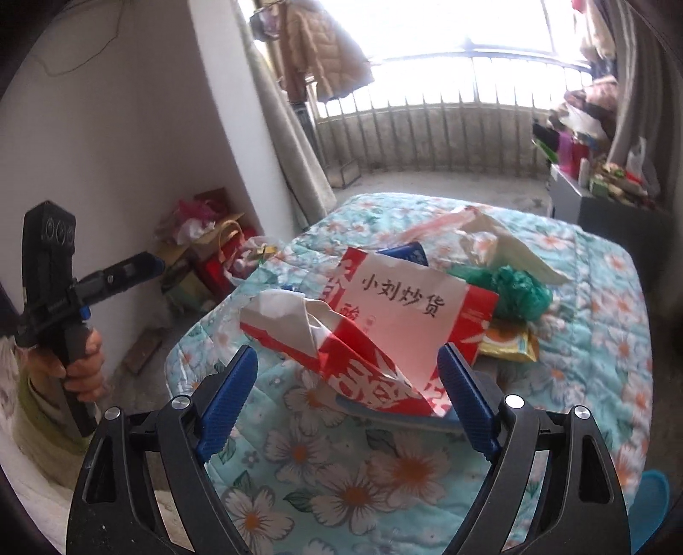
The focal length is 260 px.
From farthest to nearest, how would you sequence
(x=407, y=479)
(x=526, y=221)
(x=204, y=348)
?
(x=526, y=221) > (x=204, y=348) > (x=407, y=479)

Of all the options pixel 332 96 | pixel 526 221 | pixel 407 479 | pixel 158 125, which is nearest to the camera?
pixel 407 479

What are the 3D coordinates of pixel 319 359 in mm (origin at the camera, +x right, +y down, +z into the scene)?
(-15, 40, 129)

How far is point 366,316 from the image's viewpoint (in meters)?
0.236

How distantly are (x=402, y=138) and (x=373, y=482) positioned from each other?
2356mm

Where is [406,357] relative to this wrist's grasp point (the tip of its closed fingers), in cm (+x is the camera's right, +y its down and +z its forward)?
(4.6, 2.6, 7.6)

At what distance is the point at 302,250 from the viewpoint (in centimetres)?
45.2

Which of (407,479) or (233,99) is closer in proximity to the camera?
(407,479)

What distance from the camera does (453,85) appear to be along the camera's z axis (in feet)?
4.940

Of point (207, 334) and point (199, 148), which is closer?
point (207, 334)

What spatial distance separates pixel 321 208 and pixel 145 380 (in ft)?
4.544

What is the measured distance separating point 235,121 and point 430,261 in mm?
1181

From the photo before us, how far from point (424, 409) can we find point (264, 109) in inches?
58.88

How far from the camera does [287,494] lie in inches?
6.44

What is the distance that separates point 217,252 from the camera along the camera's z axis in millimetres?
1154

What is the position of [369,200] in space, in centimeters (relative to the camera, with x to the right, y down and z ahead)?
(4.7, -17.9, 56.4)

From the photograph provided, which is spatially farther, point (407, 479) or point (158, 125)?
point (158, 125)

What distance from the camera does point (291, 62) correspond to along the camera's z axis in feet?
4.263

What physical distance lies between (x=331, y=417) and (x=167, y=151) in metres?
1.513

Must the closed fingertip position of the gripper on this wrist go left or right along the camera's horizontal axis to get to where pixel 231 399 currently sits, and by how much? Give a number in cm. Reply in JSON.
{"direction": "left", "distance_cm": 4.2}

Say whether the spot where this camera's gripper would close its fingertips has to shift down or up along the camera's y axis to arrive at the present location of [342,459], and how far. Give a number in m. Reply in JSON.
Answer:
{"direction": "down", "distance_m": 0.114}

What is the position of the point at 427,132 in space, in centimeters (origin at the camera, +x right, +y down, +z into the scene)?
(66.3, -123.9, 187.4)

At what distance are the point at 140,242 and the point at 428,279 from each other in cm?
155.1

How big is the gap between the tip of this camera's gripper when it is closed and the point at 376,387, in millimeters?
24

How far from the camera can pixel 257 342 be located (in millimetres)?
309

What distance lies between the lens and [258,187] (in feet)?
4.021

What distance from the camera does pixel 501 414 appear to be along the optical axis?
63mm
